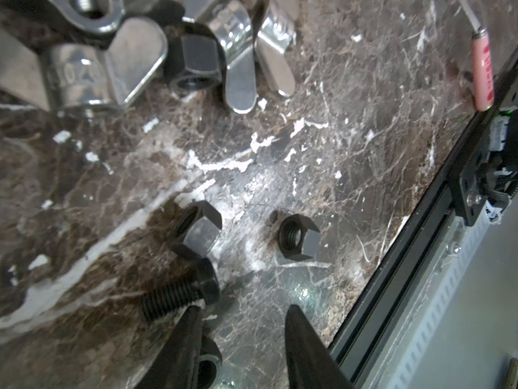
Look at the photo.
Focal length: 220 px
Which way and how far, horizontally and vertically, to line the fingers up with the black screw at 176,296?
2.8 cm to the left and 0.8 cm up
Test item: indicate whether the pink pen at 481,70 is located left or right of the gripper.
right
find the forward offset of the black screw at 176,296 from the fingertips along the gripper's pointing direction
about 0.5 cm
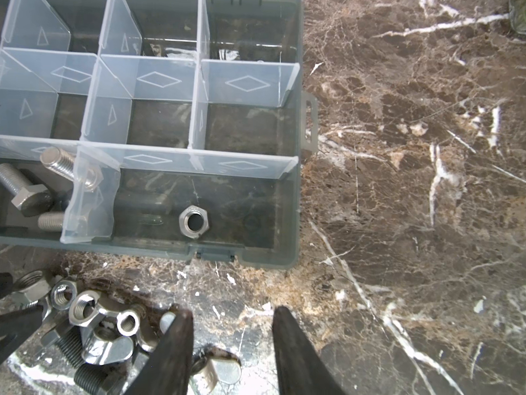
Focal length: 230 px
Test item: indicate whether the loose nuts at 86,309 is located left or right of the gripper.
left
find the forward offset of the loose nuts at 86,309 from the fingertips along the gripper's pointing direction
about 6.3 cm
